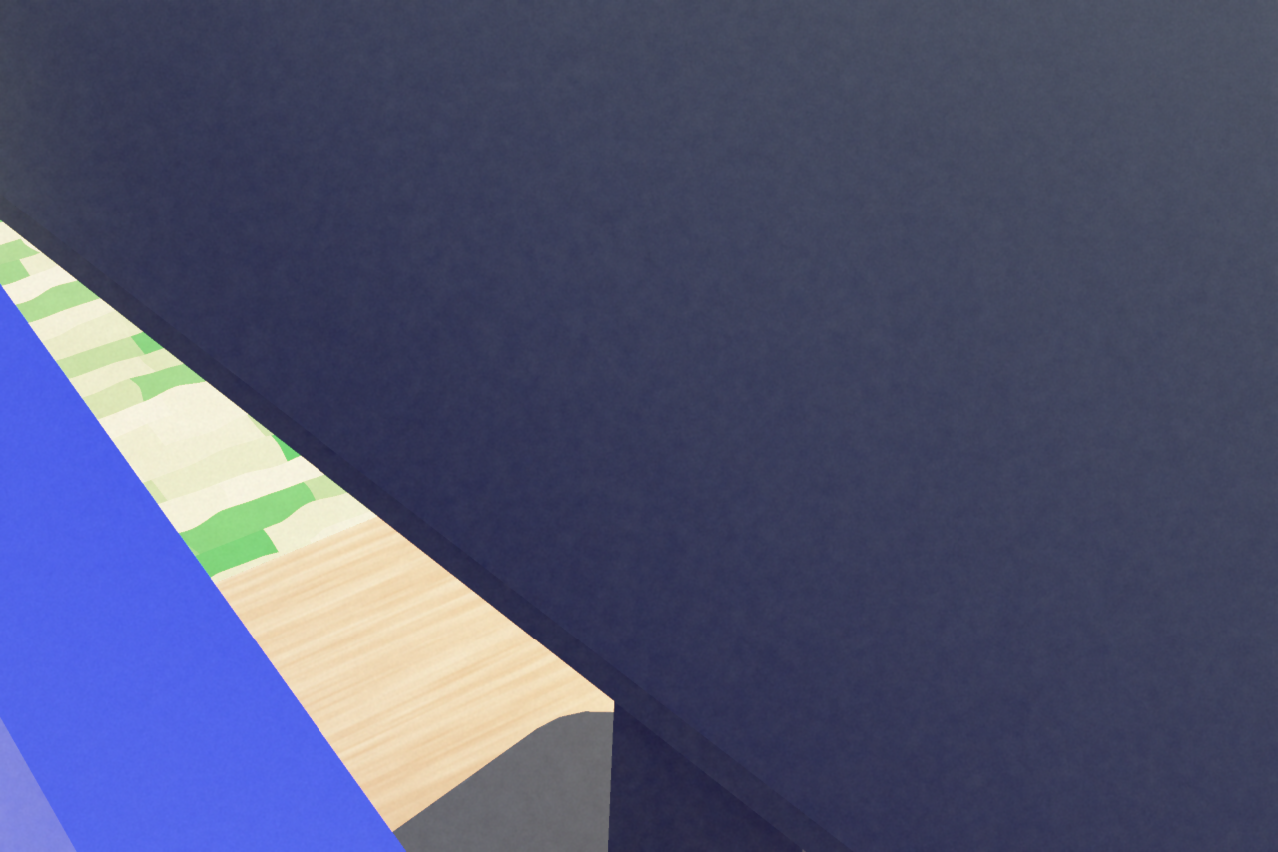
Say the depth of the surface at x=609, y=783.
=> 57.5 cm
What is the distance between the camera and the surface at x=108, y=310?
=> 223.2 cm
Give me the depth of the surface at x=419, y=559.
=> 65.6 cm
